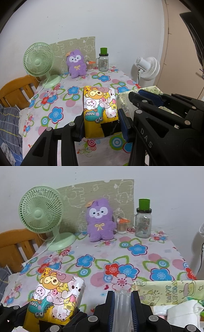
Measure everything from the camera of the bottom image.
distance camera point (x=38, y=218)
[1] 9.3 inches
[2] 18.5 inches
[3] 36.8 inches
2
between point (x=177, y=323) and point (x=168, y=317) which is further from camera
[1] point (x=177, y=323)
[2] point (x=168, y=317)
2
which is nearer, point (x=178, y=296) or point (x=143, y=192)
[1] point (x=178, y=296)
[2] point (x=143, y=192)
1
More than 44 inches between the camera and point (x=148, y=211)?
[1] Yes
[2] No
2
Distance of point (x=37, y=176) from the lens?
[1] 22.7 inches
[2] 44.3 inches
1
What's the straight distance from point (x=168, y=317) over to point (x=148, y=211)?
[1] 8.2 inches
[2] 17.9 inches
2
